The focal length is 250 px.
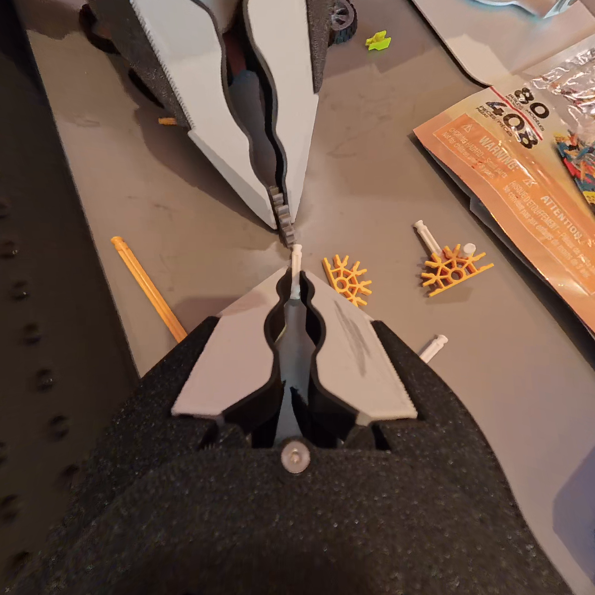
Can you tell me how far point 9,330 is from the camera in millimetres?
112

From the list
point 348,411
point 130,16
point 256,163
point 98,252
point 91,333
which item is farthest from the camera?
point 256,163

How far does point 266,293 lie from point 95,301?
9.1 centimetres

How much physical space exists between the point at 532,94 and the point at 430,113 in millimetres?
91

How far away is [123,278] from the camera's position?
142 mm

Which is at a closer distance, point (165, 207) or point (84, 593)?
point (84, 593)

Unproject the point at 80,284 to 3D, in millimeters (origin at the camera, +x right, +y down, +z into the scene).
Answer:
(-108, -6, 125)

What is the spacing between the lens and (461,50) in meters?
0.209

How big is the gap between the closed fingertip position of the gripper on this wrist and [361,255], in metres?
0.045

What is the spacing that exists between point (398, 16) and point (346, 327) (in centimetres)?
28.8

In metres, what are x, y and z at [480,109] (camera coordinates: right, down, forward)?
(0.137, -0.140, 0.187)

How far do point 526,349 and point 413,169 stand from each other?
0.143 m

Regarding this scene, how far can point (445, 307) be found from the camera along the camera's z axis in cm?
16.2

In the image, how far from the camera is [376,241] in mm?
166

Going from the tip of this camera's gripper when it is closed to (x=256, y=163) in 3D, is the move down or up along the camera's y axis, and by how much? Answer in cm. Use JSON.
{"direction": "up", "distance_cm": 7.6}

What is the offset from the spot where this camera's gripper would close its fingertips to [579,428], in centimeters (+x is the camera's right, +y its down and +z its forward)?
(17.3, 9.5, 0.1)

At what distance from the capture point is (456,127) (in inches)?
7.20

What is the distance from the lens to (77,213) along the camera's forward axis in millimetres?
140

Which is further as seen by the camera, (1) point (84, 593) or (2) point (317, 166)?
(2) point (317, 166)

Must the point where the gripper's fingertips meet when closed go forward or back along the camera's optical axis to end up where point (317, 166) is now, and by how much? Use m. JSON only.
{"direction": "forward", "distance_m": 0.021}

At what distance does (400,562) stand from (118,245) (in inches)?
6.80

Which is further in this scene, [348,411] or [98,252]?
[98,252]

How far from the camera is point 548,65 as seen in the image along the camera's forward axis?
0.214 m

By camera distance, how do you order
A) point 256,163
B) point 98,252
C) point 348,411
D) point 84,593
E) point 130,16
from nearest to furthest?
point 84,593 < point 348,411 < point 130,16 < point 98,252 < point 256,163

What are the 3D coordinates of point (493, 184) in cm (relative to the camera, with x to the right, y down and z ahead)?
(13.3, -7.7, 16.9)

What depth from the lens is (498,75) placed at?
0.681 feet

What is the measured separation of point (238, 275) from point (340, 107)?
14.9 cm
